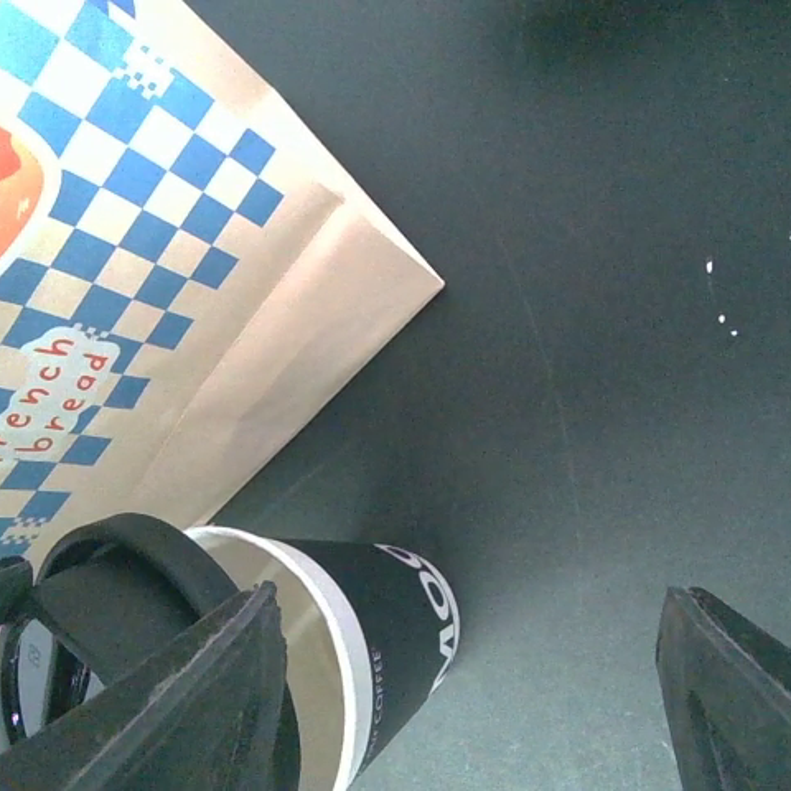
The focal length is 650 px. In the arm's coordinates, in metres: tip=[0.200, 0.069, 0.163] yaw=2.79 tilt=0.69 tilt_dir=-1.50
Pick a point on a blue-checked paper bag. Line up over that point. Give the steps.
Blue-checked paper bag: at (114, 280)
Spot straight below the gripper: (606, 551)
Offset right in the picture: about -0.108 m
Offset up in the picture: about 0.076 m
Picture right, in the arm's axes = (cos(yaw), sin(yaw)) = (cos(2.79), sin(2.79)) = (-0.939, 0.344)
Picture up, in the arm's axes = (-sin(yaw), cos(yaw)) = (-0.344, -0.939)
Move = offset right * picture right + offset up * picture up = -0.108 * (-0.939, 0.344) + 0.076 * (-0.344, -0.939) = (0.075, -0.109) m
Target = tip + move = (0.200, 0.069) + (0.075, -0.109) = (0.275, -0.040) m
Distance to move = sqrt(0.075^2 + (-0.109)^2) = 0.132 m
Lined up to begin with (within 0.02 m)? 0.132 >= 0.02, so no
